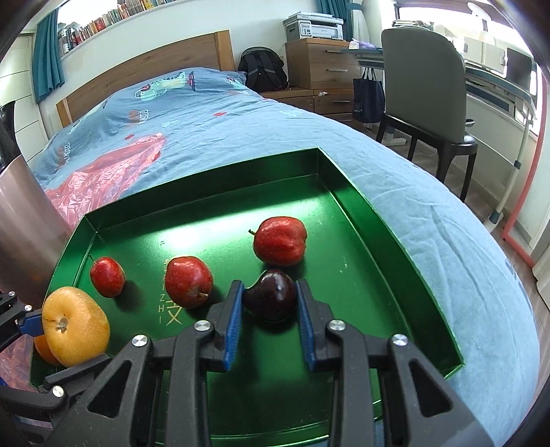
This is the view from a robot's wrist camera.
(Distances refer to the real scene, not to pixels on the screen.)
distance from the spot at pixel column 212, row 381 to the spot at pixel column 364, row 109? About 62.4 inches.
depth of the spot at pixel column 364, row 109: About 46.4 inches.
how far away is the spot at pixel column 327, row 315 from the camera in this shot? About 3.4 inches.
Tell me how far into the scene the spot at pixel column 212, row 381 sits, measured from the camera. About 3.7 inches.
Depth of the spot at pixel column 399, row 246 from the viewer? About 4.2 inches.
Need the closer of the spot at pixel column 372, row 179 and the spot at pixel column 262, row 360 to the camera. The spot at pixel column 262, row 360.
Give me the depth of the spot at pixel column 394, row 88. About 25.1 inches.
